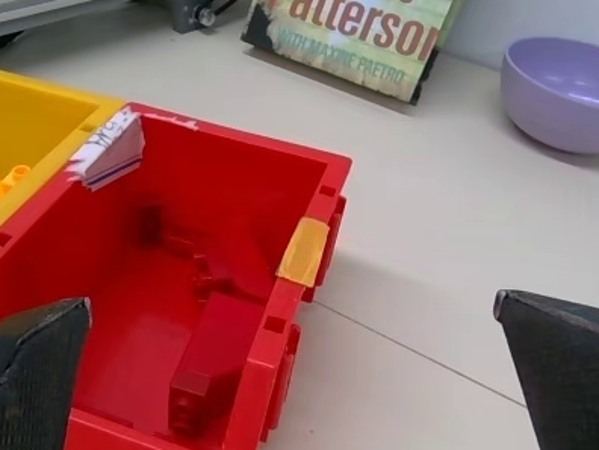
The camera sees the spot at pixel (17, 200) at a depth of 23 cm.
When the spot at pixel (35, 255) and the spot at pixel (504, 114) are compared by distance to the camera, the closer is the spot at pixel (35, 255).
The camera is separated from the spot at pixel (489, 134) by 53 cm.
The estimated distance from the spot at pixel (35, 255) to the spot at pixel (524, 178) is 38 cm.
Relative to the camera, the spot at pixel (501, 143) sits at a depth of 52 cm.
